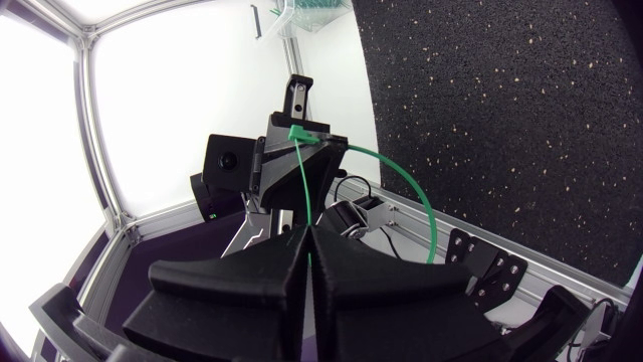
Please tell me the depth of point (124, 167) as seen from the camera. Estimated at 0.580 metres.
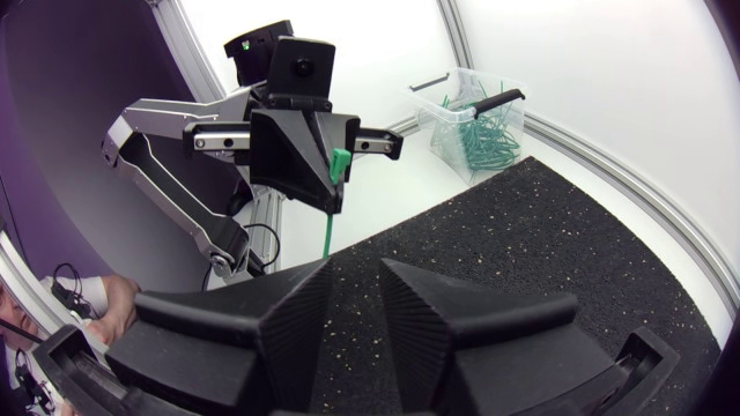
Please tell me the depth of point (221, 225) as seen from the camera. Estimated at 0.398 metres.
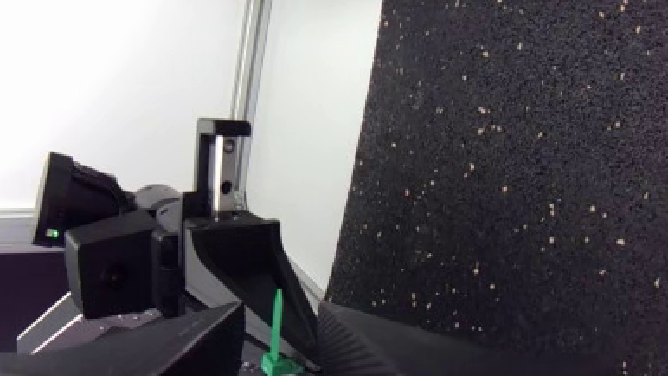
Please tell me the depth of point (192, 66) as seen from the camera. Estimated at 0.701 metres.
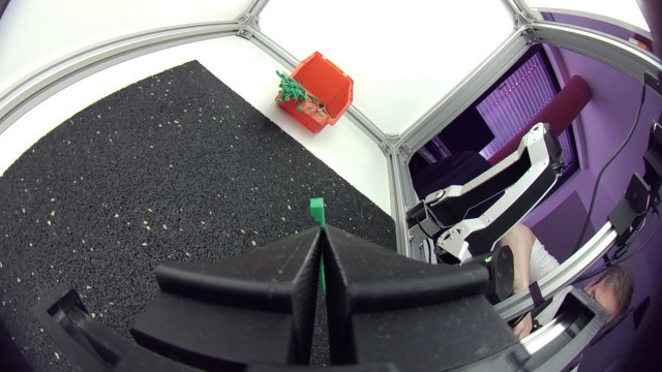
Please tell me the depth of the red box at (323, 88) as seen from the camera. Estimated at 0.665 metres.
